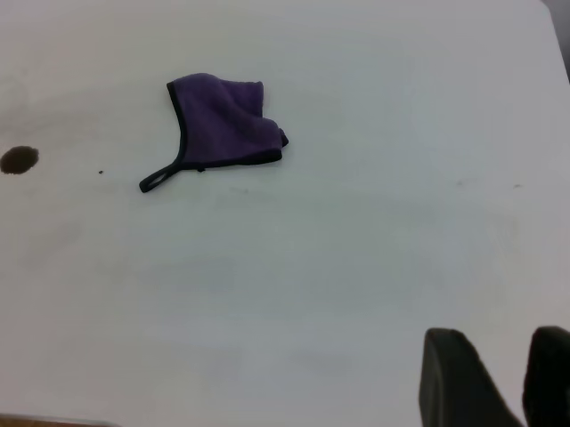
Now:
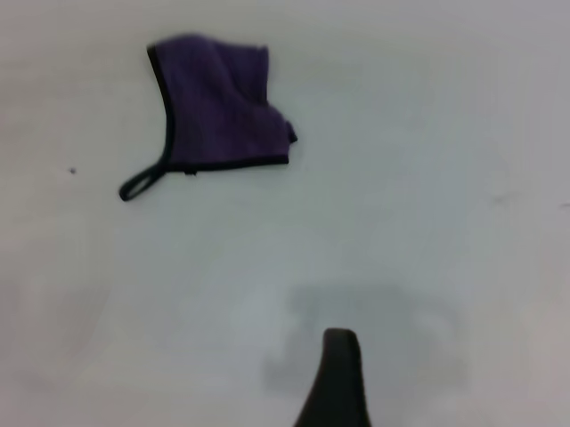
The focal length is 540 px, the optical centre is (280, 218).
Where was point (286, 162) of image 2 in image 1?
[280, 158]
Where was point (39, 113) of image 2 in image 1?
[75, 133]
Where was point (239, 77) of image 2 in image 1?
[240, 101]
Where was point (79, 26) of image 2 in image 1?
[112, 76]
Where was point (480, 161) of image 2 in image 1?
[444, 153]
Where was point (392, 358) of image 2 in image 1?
[387, 306]
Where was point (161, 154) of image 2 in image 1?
[176, 157]
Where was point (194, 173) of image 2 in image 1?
[203, 170]
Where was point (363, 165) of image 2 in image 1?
[347, 160]
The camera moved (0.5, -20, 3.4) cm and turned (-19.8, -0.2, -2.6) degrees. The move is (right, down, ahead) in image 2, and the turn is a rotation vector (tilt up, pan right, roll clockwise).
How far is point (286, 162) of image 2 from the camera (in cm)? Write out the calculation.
Same point in image 1: (280, 158)
Lens distortion: small
Without the rotation = (280, 158) rotated by (19.8, 0.2, 2.6) degrees = (290, -47)
Disparity in y = -47 − 162 = -209 px
Pixels from centre = -47 − 218 = -265 px
Depth = (focal length × move down − pixels from centre × move ahead) / disparity = (540 × (-20) − (-265) × 3.4) / (-209) = (-10800 − (-901)) / (-209) = -9899 / (-209) = 47.4 cm
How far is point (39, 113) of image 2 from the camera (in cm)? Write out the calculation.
Same point in image 1: (75, 133)
Lens distortion: small
Without the rotation = (75, 133) rotated by (19.8, 0.2, 2.6) degrees = (60, -89)
Disparity in y = -89 − 113 = -202 px
Pixels from centre = -89 − 218 = -307 px
Depth = (focal length × move down − pixels from centre × move ahead) / disparity = (540 × (-20) − (-307) × 3.4) / (-202) = (-10800 − (-1043.8)) / (-202) = -9756.2 / (-202) = 48.3 cm
